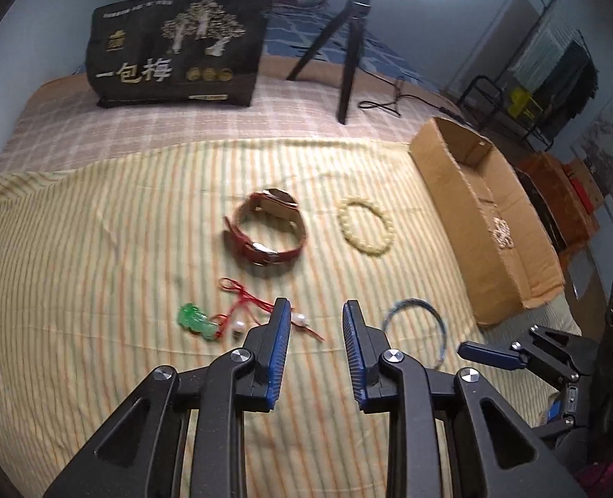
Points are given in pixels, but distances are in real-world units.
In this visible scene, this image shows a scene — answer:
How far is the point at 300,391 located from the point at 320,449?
4.8 centimetres

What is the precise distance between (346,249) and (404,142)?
222 mm

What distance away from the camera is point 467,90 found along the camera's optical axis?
138.9cm

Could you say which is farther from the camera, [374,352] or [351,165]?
[351,165]

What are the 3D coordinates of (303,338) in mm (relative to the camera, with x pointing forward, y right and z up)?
(174, -2, -63)

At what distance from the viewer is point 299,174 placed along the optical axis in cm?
24.3

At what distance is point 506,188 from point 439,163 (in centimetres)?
17.1

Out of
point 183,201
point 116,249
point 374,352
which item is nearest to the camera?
point 374,352

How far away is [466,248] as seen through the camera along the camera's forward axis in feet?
0.751

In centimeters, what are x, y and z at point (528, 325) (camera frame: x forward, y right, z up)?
(23.9, 29.8, -10.7)

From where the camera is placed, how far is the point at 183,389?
62mm

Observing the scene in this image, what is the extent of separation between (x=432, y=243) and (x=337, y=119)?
0.682 feet

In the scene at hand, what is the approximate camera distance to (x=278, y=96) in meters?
0.310

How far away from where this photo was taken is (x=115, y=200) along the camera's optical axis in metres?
0.176

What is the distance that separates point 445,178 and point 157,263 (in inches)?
11.38

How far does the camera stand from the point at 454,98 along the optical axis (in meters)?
1.625

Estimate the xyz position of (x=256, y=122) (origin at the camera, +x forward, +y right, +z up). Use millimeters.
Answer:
(268, -59, 146)

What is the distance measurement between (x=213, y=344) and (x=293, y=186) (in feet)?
0.503

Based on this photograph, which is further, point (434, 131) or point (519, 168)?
point (519, 168)

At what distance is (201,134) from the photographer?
237 millimetres

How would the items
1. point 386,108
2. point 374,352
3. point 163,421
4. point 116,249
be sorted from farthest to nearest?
point 386,108
point 116,249
point 374,352
point 163,421

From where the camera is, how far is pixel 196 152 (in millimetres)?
222

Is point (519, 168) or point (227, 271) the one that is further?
point (519, 168)
